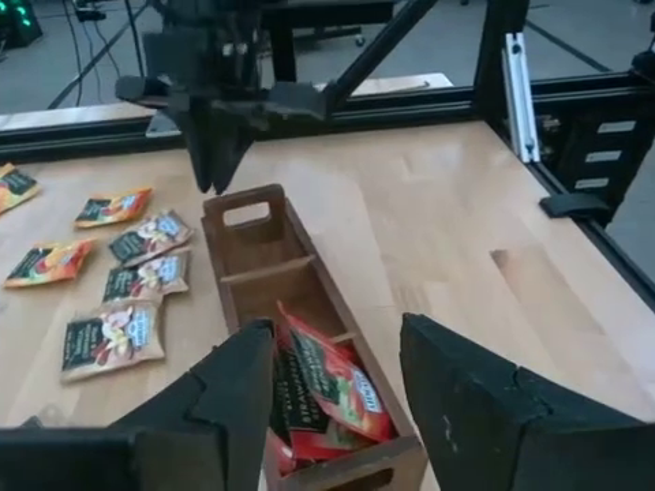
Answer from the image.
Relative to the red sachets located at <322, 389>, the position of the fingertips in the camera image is higher.
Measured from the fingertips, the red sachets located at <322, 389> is 10.8 centimeters away.
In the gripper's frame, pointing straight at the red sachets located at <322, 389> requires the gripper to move down.
